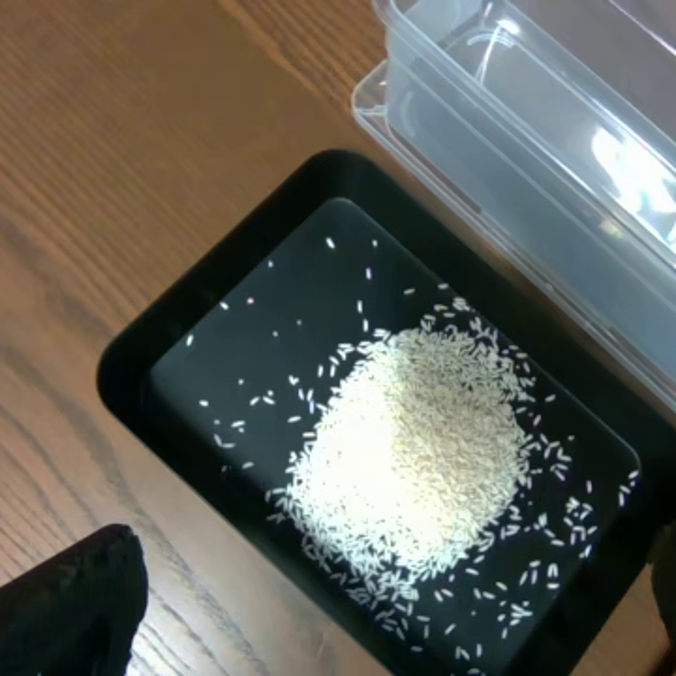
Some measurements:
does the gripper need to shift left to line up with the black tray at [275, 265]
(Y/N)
Y
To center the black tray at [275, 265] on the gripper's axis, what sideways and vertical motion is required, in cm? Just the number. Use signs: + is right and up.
[-7, -5]
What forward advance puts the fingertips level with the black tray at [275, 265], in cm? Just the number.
27
